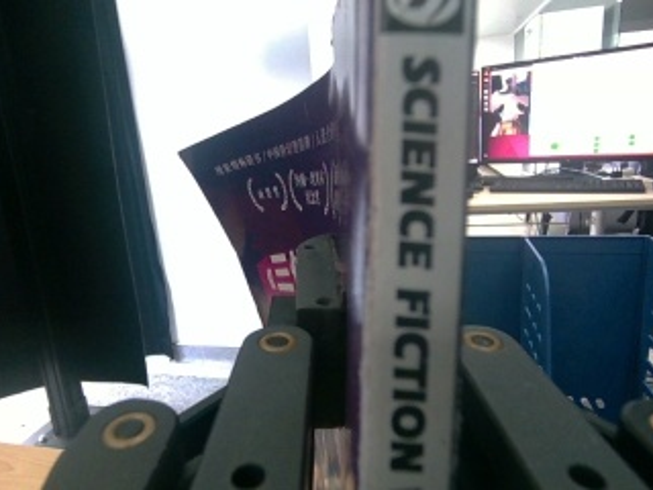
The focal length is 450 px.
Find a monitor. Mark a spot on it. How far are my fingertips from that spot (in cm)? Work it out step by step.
Where the fingertips would meet: pixel (350, 270), depth ≈ 11.2 cm
Monitor: pixel (582, 107), depth ≈ 151.1 cm
Ahead = object depth - fingertip depth = 151.1 - 11.2 = 139.9 cm
Right of the fingertips ≈ 90.8 cm
Down from the fingertips ≈ -47.7 cm
Distance = √(ahead² + right² + down²) = √(139.9² + 90.8² + (-47.7)²) = 173.5 cm
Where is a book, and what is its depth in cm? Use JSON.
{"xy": [405, 41], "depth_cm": 4.2}
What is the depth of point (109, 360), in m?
1.53
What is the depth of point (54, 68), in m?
1.33
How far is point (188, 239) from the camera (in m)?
1.95
